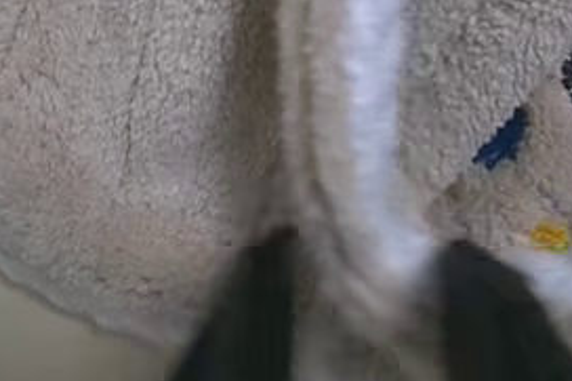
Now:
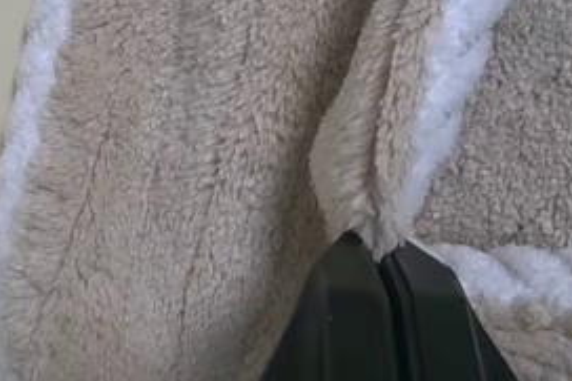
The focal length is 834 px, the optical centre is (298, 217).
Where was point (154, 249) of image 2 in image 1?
[102, 57]
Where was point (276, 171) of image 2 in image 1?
out of view
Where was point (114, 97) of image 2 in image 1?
out of view
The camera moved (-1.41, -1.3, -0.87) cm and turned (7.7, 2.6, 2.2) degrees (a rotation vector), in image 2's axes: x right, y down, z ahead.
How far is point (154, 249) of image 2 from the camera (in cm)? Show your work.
Match in image 1: (102, 57)
Lens distortion: small
Without the rotation = (102, 57) rotated by (-7.7, -2.6, -2.2) degrees = (61, 178)
Parallax in x = 61 - 154 = -93 px
Pixels from centre = 61 - 298 = -237 px
Depth = (focal length × move right - pixels from centre × move ahead) / parallax = (834 × (-1.41) - (-237) × (-0.87)) / (-93) = (-1175.94 - 206.19) / (-93) = -1382.13 / (-93) = 14.9 cm
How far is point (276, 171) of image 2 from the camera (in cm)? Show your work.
Match in image 1: out of view, so can't triangulate
Depth ≈ 14.9 cm
